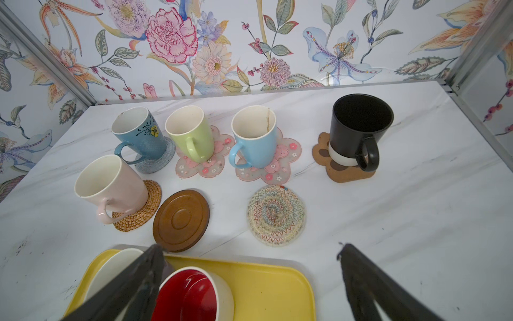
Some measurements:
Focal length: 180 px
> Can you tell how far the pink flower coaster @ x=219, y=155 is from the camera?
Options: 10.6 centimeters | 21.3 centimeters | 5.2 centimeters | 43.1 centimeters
43.1 centimeters
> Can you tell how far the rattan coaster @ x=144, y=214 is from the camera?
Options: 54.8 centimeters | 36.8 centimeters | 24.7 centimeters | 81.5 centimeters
36.8 centimeters
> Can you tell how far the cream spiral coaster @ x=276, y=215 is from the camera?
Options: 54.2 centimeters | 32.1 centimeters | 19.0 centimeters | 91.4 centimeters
32.1 centimeters
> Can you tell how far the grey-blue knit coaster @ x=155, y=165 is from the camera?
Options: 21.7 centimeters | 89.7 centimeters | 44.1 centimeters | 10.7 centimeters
44.1 centimeters
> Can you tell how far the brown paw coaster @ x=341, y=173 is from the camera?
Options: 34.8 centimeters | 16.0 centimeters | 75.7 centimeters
34.8 centimeters
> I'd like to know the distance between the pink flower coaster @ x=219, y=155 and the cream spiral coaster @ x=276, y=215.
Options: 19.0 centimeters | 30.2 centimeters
19.0 centimeters
